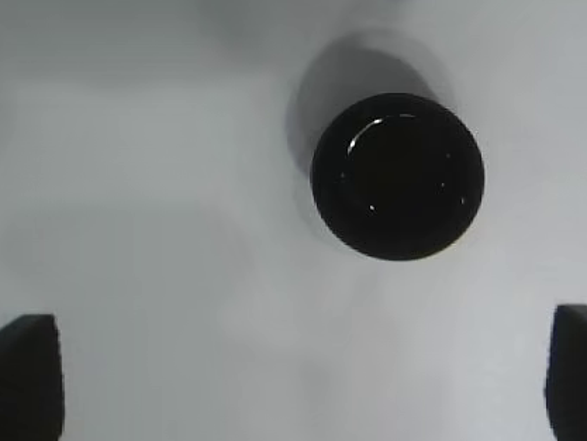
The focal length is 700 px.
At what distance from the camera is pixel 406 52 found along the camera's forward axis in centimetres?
23.8

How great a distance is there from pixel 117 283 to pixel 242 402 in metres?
0.067

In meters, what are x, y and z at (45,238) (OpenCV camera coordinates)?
(-0.093, 0.007, 0.265)

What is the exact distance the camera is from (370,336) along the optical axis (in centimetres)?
26.8

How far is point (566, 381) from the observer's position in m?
0.116

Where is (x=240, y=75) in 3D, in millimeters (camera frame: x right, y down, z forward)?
(-19, -51, 244)

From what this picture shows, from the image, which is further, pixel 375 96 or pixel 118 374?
pixel 118 374

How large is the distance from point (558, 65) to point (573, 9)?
19 millimetres

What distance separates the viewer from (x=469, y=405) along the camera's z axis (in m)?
0.273

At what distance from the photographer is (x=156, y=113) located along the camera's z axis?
0.819 ft

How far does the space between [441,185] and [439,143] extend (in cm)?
1.4

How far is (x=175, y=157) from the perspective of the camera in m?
0.253

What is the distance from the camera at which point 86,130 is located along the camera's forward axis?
253 millimetres

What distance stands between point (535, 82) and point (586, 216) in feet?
0.167

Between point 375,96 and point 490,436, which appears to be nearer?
point 375,96

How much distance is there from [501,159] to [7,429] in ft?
0.623

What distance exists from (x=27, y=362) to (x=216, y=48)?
0.158 metres

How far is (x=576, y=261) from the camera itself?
0.254 meters

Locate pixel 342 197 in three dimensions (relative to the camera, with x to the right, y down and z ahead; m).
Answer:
(0.016, -0.008, 0.233)

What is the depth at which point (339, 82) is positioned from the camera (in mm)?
242
